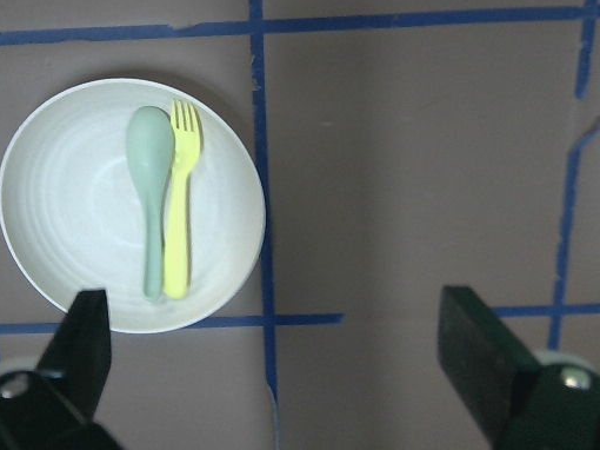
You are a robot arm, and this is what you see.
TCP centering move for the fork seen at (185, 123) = Left: 5.3 centimetres, up: 1.7 centimetres
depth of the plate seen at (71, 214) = 44.0 centimetres
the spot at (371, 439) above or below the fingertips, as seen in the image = Below
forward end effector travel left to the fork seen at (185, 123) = 25.9 centimetres
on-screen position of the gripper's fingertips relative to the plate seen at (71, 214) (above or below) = Below
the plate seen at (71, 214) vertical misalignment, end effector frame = Down: 5.8 centimetres
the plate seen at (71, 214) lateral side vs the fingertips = Left
